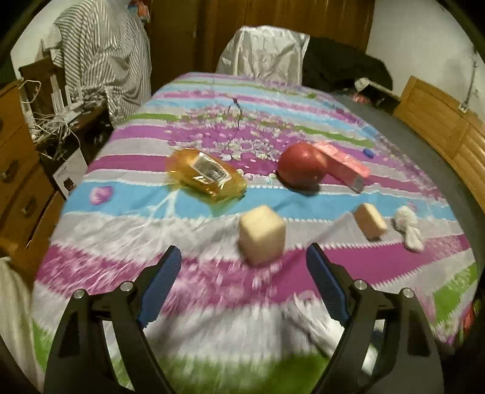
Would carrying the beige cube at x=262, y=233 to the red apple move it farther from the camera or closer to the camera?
Farther.
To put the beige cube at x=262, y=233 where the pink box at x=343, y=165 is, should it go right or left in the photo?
Right.
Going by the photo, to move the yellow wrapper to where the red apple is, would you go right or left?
Right.
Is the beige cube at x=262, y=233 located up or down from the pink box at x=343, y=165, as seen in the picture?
Down.
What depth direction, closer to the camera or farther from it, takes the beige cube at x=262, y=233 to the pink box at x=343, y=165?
Farther.
